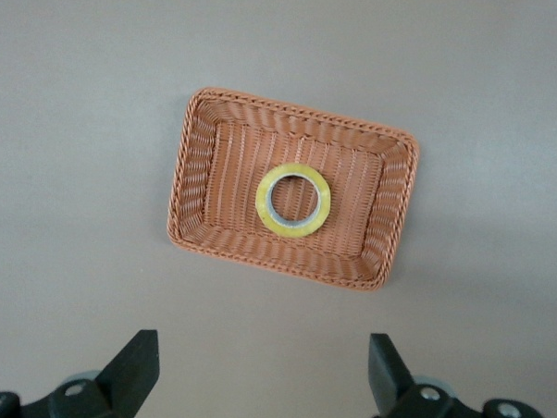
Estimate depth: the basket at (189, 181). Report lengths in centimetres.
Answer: 56.2 cm
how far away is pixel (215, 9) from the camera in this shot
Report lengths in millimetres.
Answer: 569 mm
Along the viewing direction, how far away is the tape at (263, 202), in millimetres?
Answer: 541 mm
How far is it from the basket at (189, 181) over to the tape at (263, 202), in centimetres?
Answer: 12.2 cm
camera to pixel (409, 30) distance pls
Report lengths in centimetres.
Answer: 55.2 cm
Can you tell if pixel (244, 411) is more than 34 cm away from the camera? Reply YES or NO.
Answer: YES
